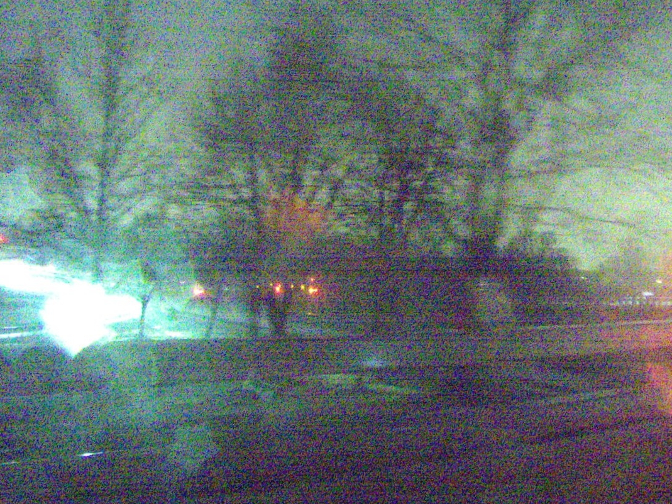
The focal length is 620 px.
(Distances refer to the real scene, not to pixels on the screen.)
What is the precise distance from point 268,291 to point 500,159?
15014mm

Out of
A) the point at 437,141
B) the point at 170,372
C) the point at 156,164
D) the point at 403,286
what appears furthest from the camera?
the point at 403,286

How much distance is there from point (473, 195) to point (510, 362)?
9.04 metres

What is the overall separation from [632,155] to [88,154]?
64.6 ft

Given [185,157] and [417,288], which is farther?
[417,288]

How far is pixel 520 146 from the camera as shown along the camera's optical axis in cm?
1151

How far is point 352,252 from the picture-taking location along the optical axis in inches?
1099

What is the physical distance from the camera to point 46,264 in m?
33.0

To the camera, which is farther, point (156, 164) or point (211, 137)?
point (156, 164)

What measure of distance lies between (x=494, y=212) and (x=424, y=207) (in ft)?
6.89

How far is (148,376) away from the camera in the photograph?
1003 inches

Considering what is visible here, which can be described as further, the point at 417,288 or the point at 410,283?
the point at 410,283

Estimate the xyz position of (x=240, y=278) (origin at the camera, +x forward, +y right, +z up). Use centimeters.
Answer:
(2153, -329, -91)

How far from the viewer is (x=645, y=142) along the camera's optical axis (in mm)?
12748

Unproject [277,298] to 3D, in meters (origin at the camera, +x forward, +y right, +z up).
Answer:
(27.64, -2.57, -2.00)

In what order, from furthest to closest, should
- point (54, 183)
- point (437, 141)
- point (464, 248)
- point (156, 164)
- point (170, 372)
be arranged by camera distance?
1. point (170, 372)
2. point (156, 164)
3. point (54, 183)
4. point (464, 248)
5. point (437, 141)

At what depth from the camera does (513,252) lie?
457 inches

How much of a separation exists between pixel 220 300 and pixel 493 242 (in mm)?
30153

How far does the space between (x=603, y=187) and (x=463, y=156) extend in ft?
15.3

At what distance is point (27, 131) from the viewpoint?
15770 millimetres

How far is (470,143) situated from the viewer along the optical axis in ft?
40.9

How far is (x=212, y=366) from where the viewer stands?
104 ft

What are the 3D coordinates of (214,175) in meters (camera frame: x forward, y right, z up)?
(21.60, -4.15, 2.50)
